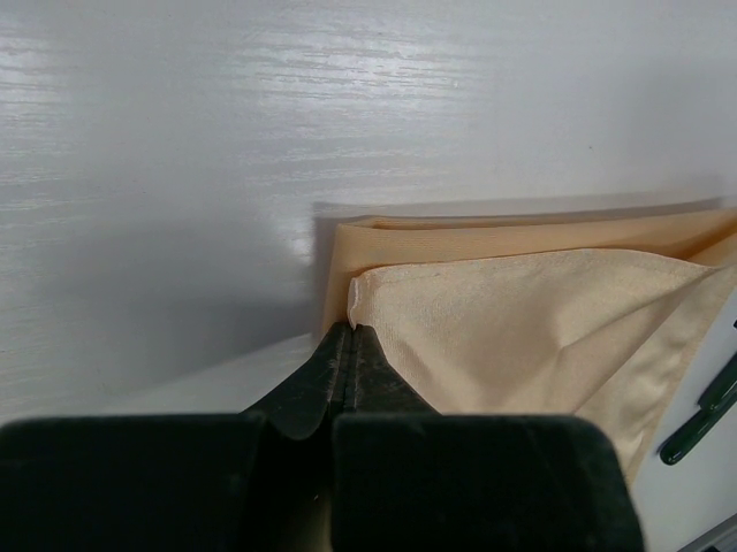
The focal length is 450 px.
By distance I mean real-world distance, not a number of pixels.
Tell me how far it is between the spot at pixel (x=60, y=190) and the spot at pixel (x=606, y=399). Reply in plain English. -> ~28.3cm
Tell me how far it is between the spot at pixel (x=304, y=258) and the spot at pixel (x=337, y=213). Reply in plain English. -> ~1.7cm
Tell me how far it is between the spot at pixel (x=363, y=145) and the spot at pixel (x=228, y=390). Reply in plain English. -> ~8.8cm
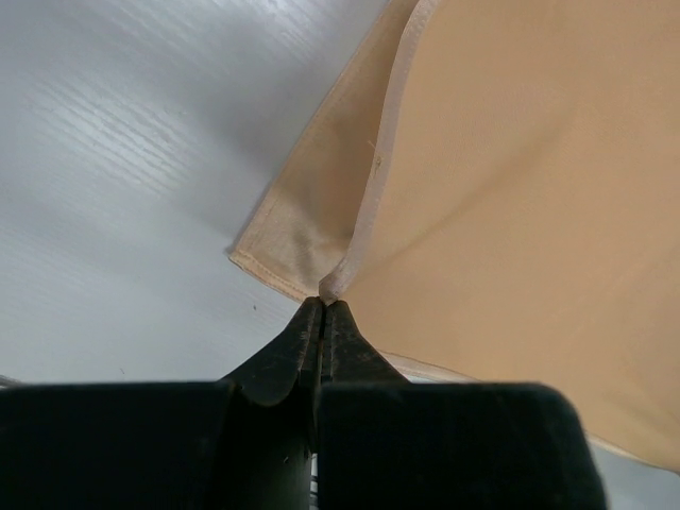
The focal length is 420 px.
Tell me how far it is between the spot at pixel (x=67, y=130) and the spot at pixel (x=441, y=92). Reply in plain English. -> ~17.0cm
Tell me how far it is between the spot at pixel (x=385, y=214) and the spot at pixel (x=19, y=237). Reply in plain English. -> ~17.7cm
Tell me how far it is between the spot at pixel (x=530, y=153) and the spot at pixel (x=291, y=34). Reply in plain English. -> ~14.0cm
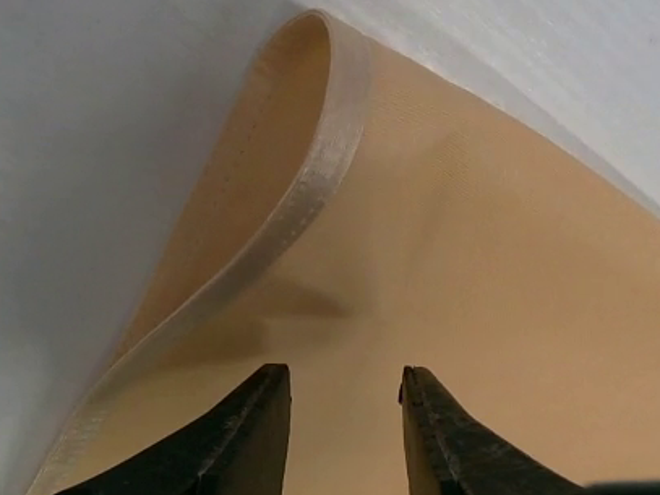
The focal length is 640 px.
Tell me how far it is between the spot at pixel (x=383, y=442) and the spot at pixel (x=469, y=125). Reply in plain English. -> ~9.4cm
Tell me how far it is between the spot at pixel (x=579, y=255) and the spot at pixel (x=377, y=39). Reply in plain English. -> ~8.5cm
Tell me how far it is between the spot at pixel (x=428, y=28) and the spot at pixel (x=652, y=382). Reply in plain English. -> ~15.0cm
